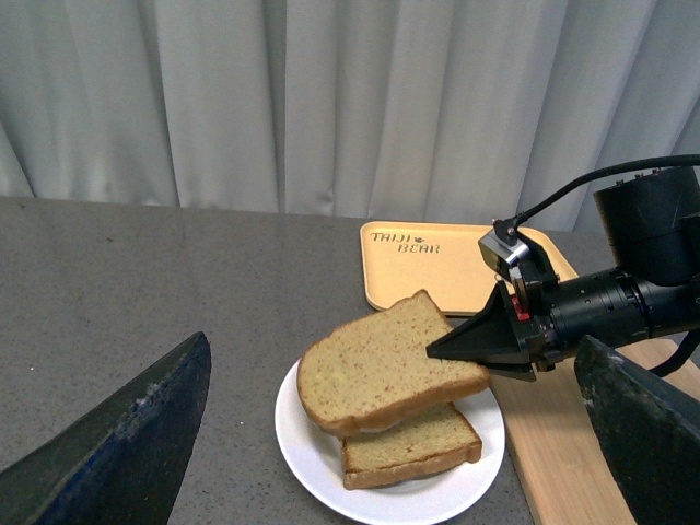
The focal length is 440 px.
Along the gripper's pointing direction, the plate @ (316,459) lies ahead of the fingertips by 141 mm.
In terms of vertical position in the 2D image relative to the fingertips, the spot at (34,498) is further down.
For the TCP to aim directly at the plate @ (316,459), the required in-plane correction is 36 mm to the left and 233 mm down.
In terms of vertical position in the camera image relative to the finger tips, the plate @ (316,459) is further down.
